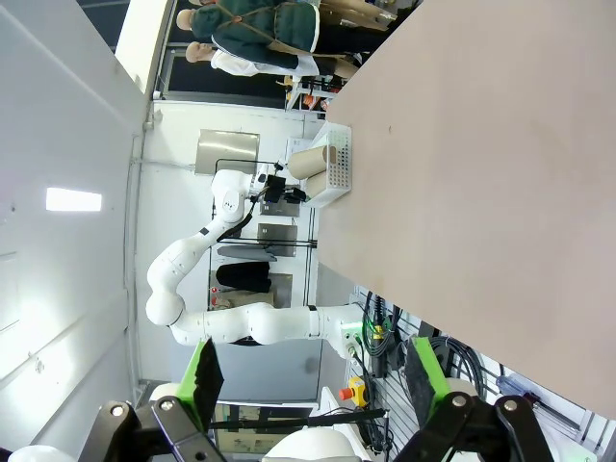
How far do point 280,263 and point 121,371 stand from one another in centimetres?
256.0

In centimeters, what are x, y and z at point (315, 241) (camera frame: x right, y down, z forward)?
(6.2, -4.2, 447.0)

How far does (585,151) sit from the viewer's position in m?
0.250

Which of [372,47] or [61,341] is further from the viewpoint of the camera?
[61,341]

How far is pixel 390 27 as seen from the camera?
2.168 m

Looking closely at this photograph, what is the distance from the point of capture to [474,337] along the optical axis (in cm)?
41.5

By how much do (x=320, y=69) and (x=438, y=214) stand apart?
7.430 ft

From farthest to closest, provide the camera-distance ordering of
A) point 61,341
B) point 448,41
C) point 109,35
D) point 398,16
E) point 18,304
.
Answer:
point 109,35 > point 61,341 > point 398,16 > point 18,304 > point 448,41

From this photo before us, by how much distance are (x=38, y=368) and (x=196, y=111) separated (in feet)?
11.382

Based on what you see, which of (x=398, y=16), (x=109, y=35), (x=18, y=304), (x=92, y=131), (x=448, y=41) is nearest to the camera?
(x=448, y=41)

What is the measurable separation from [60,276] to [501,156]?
297.1cm

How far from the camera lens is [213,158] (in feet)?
13.667

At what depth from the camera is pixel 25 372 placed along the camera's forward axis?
1708 mm

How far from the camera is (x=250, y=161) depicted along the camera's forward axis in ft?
13.930

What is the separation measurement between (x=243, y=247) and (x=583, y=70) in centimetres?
412.8

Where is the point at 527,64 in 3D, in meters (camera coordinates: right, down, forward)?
(0.255, -0.210, 0.314)

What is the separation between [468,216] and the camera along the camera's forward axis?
0.446 meters

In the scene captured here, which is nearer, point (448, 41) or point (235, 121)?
point (448, 41)

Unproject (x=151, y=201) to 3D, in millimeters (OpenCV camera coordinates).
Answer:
(-2008, -541, 4086)

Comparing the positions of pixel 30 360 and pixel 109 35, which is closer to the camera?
pixel 30 360

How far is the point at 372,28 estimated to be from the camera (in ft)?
6.974

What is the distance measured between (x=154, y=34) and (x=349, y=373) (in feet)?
14.099

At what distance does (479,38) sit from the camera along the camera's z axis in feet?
1.292
